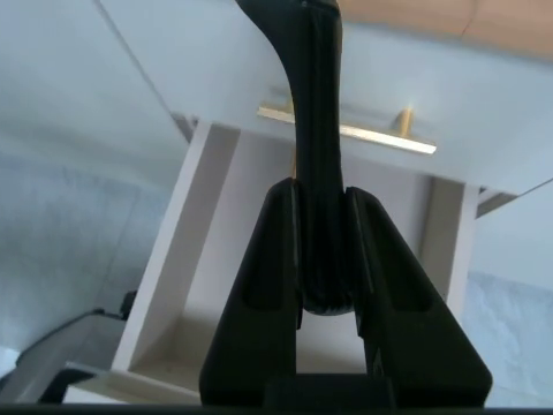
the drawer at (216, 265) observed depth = 576 mm
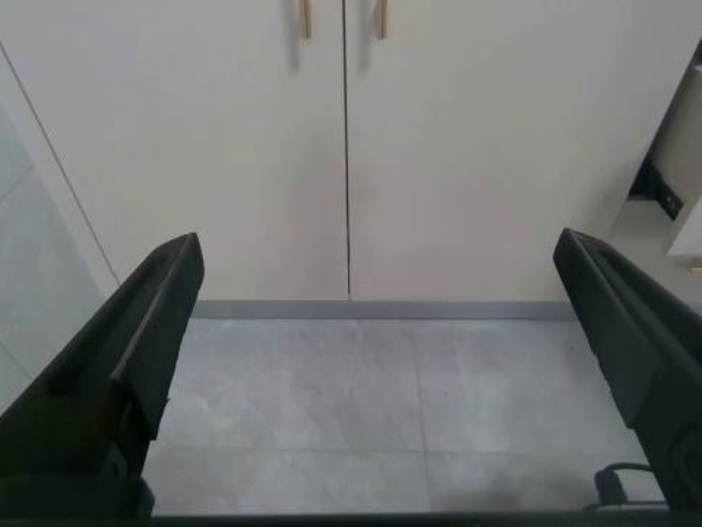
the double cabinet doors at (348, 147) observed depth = 653 mm
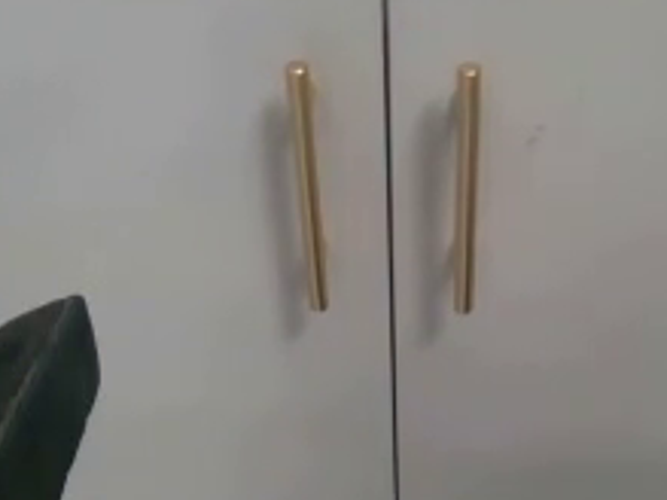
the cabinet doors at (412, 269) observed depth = 577 mm
